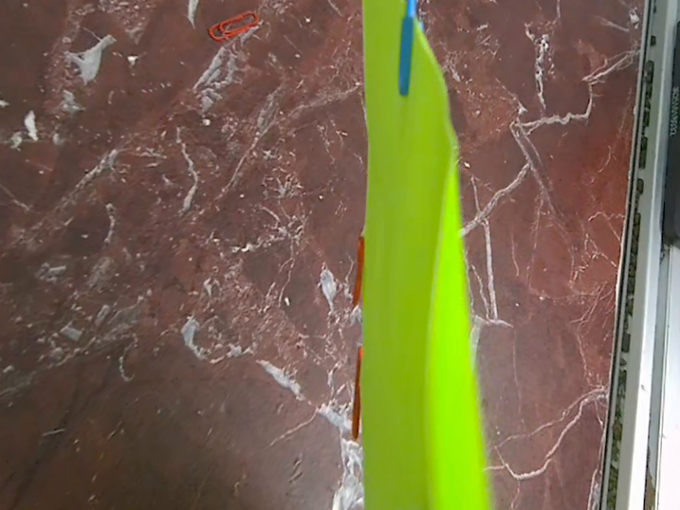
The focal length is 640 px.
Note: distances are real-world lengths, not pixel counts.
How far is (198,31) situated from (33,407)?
17.0 cm

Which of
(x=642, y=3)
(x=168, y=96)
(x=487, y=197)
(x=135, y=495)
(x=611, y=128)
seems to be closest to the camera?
(x=135, y=495)

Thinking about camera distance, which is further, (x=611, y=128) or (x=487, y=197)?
(x=611, y=128)

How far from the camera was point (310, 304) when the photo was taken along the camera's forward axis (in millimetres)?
300

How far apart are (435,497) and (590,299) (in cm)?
32.2

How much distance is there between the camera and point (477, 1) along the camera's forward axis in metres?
0.395

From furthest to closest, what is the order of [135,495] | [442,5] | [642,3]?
[642,3] → [442,5] → [135,495]

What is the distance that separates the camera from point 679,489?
1.131ft

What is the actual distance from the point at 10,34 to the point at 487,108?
0.246 metres

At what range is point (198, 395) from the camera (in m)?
0.274

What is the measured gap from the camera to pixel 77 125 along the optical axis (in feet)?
0.936

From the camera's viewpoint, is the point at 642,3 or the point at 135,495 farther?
the point at 642,3

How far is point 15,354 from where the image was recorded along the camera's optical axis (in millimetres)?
257

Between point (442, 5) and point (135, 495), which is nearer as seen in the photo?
point (135, 495)

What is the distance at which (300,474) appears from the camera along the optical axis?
280mm

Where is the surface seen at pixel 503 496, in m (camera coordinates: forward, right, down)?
(0.309, 0.080, 0.106)

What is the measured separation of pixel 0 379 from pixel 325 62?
0.648 feet

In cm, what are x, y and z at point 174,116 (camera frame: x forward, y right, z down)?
(30.1, -7.3, -6.1)

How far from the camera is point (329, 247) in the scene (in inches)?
12.24

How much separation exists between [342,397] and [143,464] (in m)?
0.082

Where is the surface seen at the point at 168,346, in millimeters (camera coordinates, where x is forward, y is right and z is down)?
(275, -66, 32)

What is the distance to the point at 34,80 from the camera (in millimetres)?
285

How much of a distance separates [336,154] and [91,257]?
12.0 centimetres
